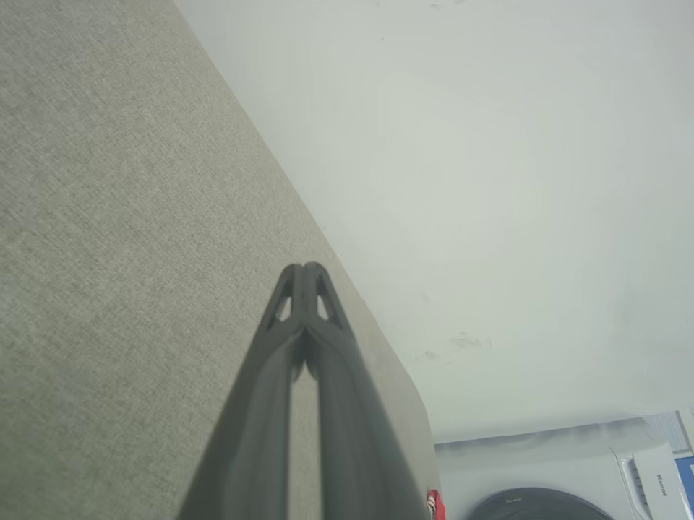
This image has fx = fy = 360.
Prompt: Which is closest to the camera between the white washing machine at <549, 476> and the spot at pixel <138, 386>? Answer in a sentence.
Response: Measured from the camera, the closer of the white washing machine at <549, 476> and the spot at pixel <138, 386> is the spot at pixel <138, 386>.

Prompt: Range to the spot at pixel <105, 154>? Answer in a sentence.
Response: In camera coordinates, the spot at pixel <105, 154> has a depth of 185 mm.

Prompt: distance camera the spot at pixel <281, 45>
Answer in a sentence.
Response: From where the picture was taken, the spot at pixel <281, 45> is about 512 mm away.

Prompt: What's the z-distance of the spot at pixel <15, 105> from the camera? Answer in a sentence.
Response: In this image, the depth of the spot at pixel <15, 105> is roughly 146 mm.

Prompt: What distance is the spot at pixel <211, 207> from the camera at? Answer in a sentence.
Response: In camera coordinates, the spot at pixel <211, 207> has a depth of 256 mm.

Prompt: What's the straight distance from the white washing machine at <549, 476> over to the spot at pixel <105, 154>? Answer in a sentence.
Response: As the crow flies, the white washing machine at <549, 476> to the spot at pixel <105, 154> is 1334 mm.

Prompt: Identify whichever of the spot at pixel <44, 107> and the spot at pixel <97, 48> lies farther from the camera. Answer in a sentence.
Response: Of the spot at pixel <44, 107> and the spot at pixel <97, 48>, the one sitting further away is the spot at pixel <97, 48>.

